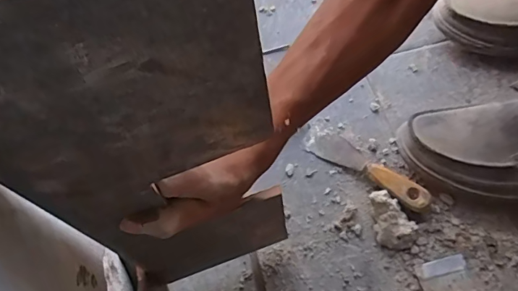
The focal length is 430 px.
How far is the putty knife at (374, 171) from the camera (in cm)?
50.8
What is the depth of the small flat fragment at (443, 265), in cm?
45.7
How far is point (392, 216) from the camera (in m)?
0.463
